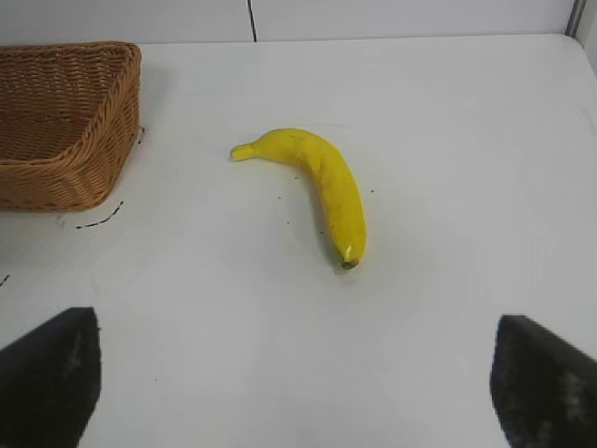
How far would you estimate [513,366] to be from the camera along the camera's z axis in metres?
0.114

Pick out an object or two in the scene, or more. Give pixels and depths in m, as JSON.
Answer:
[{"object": "banana", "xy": [322, 183], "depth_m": 0.478}]

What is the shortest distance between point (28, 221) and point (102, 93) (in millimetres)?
158

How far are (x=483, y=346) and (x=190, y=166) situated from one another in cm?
32.0

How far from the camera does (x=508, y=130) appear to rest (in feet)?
1.811

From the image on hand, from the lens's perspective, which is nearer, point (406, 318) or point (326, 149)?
point (406, 318)

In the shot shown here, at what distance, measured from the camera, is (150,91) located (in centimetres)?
64.7

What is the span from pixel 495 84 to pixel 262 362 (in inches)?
16.15

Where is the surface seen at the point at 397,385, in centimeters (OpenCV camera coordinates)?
(6.7, 10.9, 37.7)

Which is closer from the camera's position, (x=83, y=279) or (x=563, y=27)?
(x=83, y=279)

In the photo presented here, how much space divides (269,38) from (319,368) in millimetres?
467

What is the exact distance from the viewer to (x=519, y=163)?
51.8 cm

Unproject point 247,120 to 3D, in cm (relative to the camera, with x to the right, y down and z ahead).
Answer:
(-5.6, -11.3, 59.4)

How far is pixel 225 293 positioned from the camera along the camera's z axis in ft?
1.445

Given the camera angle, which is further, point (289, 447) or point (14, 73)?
point (14, 73)

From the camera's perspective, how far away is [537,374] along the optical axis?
0.104 metres

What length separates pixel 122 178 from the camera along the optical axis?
1.785ft

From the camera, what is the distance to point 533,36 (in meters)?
0.669
